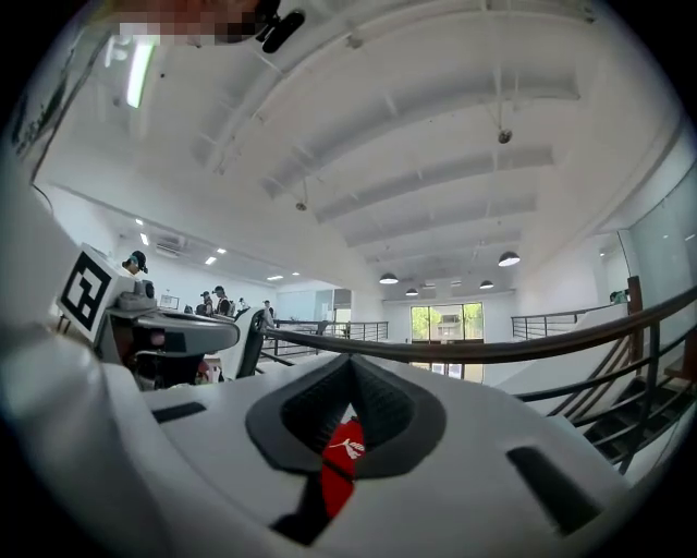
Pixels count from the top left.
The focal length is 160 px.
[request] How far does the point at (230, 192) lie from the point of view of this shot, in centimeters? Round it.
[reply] Roughly 265 centimeters.
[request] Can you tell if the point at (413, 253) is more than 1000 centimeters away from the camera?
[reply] Nope.
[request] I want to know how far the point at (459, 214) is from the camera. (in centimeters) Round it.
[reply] That's 378 centimeters.
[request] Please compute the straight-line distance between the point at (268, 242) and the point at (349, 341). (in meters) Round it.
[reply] Just about 3.38 meters.
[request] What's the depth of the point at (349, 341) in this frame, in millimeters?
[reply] The depth is 894 millimeters.
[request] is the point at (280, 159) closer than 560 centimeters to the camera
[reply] Yep.
